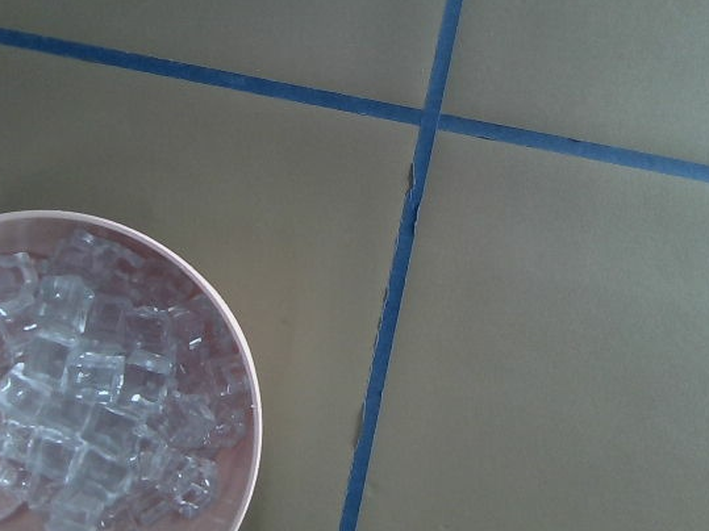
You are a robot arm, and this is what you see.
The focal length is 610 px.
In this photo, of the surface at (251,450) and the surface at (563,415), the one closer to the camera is the surface at (251,450).
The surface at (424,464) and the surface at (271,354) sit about 11.6 centimetres from each other.
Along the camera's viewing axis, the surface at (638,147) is 36.9 centimetres out.
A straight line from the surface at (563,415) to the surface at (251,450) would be 19.6 centimetres long.
